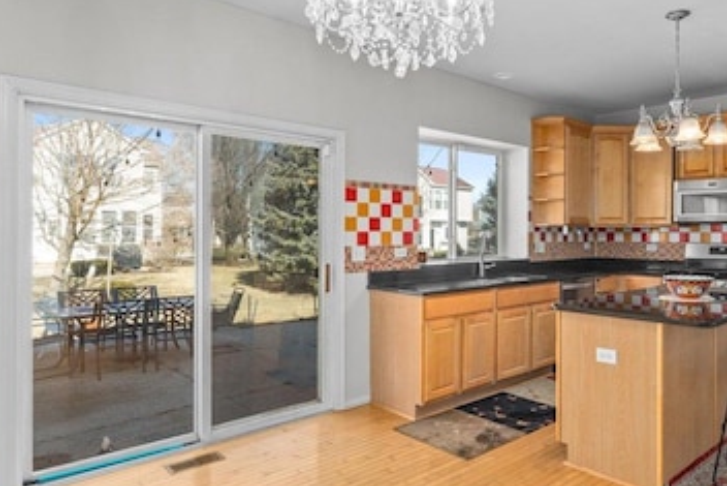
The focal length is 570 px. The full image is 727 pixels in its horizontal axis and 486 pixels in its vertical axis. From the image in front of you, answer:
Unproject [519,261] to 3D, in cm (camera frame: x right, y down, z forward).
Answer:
(156, 18, 539)

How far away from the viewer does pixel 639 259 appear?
5841mm

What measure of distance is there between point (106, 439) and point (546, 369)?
131 inches

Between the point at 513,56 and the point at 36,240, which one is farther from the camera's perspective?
the point at 513,56

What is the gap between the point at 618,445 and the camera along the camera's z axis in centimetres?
280

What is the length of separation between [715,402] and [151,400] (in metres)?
3.37

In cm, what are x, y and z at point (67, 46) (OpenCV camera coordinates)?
(-146, -100, 318)

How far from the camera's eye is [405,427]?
381 centimetres

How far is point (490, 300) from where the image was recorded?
4.35 metres

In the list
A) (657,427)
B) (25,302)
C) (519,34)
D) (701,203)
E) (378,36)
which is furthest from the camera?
(701,203)

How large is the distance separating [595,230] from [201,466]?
15.5 feet

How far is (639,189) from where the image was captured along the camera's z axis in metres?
5.50

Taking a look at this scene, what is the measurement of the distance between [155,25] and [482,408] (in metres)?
3.23

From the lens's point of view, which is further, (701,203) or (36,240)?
(701,203)

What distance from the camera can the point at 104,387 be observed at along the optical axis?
3556 millimetres

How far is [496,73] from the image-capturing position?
4802mm

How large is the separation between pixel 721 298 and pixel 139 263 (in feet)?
11.3

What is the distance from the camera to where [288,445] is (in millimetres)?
3591

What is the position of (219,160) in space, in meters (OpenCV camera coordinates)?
(-0.85, -0.52, 3.75)

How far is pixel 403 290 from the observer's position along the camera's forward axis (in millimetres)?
4211

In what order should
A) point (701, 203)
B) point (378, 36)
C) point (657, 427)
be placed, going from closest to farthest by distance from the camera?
1. point (378, 36)
2. point (657, 427)
3. point (701, 203)

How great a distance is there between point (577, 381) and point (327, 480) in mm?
1448

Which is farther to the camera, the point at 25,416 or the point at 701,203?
the point at 701,203
